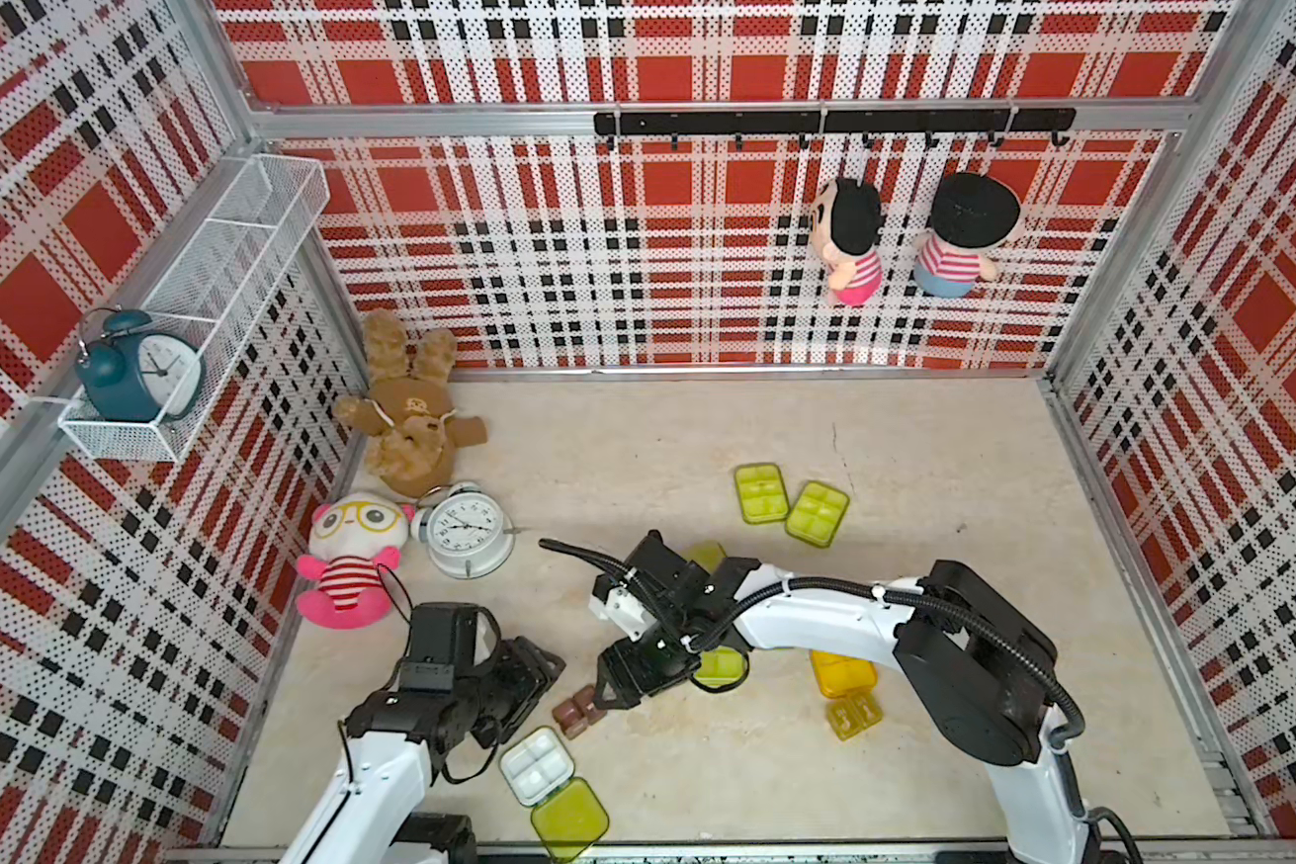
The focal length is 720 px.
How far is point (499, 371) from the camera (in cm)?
130.1
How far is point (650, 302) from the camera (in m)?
1.197
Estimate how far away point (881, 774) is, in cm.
84.0
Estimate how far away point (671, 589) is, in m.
0.722
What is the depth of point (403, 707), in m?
0.610
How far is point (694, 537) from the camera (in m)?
1.023
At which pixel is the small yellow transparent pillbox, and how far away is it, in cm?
(848, 719), 85.0 cm
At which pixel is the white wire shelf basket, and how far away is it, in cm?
(206, 300), 78.9 cm
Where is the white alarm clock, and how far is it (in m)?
(466, 532), 0.999 m
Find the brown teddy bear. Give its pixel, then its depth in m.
(409, 417), 1.053 m
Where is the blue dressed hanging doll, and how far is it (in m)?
(971, 214), 0.939 m
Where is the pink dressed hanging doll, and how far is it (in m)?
(846, 226), 0.963 m
